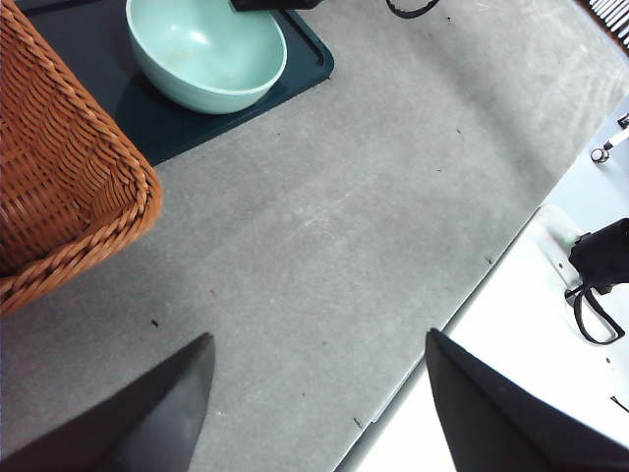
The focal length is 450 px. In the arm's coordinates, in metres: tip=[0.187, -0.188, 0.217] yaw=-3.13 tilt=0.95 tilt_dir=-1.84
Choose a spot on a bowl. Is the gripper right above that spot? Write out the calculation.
Bowl: at (212, 56)
Spot straight below the gripper: (210, 434)
Error right in the image ≈ -0.041 m
Error up in the image ≈ 0.303 m
Image right, in the arm's axes = (cos(yaw), sin(yaw)) = (cos(-3.13), sin(-3.13)) = (-1.000, -0.012)
Image up, in the arm's axes = (-sin(yaw), cos(yaw)) = (0.012, -1.000)
Move = error right × image right + error up × image up = -0.041 × (-1.000, -0.012) + 0.303 × (0.012, -1.000) = (0.045, -0.303) m
Target = tip + move = (0.187, -0.188) + (0.045, -0.303) = (0.232, -0.491) m
Distance to move = √(0.045² + (-0.303)²) = 0.306 m
Lined up (within 0.02 m)? 0.306 ≥ 0.02, so no
